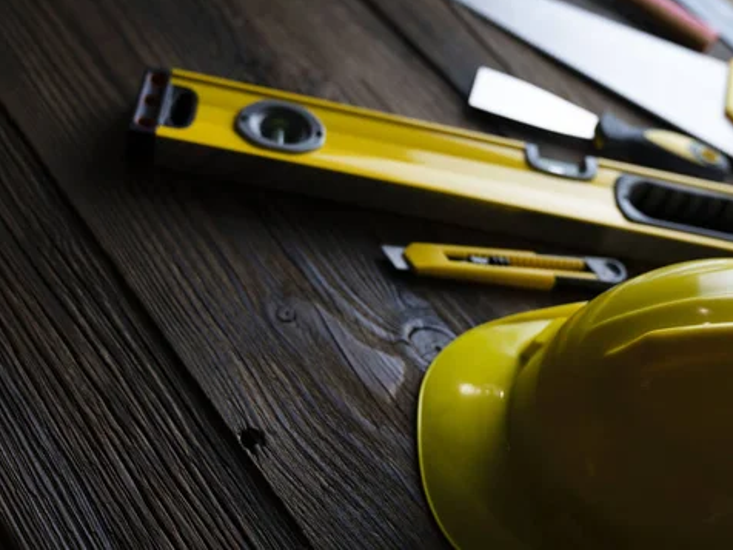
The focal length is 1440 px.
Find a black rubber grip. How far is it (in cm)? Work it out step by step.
Location: (658, 154)
Edges: (596, 133), (729, 170)
Size in pixels = sqrt((729 - 596)**2 + (170 - 133)**2) = 138 px
Actual size ~ 9.9 cm
Distance from the camera = focal length * actual size / size in pixels = 1440 * 9.9 / 138 = 103.3 cm
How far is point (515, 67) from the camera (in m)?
1.10
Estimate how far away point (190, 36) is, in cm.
103.3
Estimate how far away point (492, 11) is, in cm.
113.0
